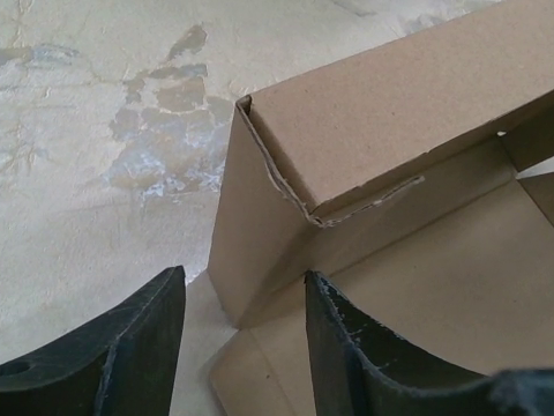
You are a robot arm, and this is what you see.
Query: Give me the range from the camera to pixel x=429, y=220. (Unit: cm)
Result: 25.2 cm.
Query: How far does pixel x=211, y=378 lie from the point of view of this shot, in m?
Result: I'd say 0.192 m.
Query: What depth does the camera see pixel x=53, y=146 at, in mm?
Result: Approximately 212 mm.
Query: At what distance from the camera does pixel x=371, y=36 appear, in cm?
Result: Maybe 30.9 cm.
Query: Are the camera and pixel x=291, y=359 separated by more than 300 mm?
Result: no
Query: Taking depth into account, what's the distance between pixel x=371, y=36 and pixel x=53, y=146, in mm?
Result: approx 216 mm
